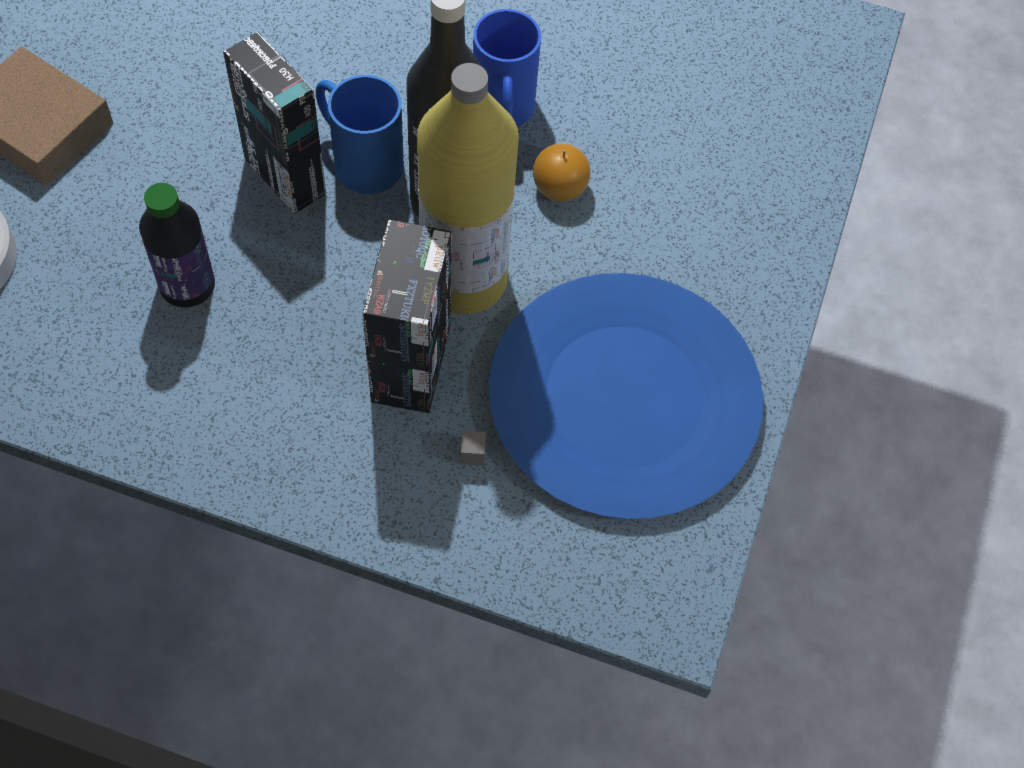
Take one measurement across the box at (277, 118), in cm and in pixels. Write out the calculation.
True size ≈ 18.8 cm
Edges: (260, 34), (296, 212)
Apparent size = √((296 − 260)² + (212 − 34)²) = 182 px
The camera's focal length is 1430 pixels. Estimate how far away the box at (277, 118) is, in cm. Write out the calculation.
Depth = focal length × true size / apparent size = 1430 × 18.8 / 182 = 147.7 cm
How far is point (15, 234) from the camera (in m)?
1.450
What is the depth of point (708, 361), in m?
1.408
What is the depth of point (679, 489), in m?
1.340
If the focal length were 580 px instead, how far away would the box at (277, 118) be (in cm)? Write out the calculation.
Depth = focal length × true size / apparent size = 580 × 18.8 / 182 = 59.9 cm
